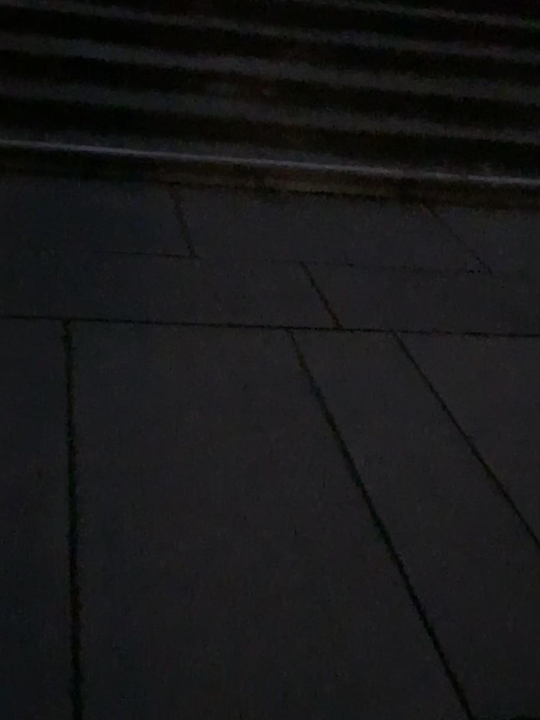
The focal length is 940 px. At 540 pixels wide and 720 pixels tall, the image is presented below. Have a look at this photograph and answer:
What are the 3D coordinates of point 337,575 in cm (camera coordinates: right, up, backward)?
(16, -50, -218)

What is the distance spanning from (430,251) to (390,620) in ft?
8.19

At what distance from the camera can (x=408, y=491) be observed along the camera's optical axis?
2532 millimetres

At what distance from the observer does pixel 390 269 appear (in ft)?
13.1

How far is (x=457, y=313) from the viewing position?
3.67 metres

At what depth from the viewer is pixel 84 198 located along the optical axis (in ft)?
13.7

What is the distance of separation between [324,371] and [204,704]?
4.73ft

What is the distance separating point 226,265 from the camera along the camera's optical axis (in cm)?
376

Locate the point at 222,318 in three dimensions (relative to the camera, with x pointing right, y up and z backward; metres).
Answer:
(-0.17, 0.15, -3.31)

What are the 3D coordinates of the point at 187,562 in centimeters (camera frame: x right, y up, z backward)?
(-19, -46, -214)

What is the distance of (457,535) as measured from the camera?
7.82ft

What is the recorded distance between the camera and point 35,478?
2335mm

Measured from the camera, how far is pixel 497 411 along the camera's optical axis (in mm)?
3003

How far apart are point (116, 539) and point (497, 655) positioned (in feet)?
2.88

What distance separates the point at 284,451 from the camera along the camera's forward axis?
262 centimetres
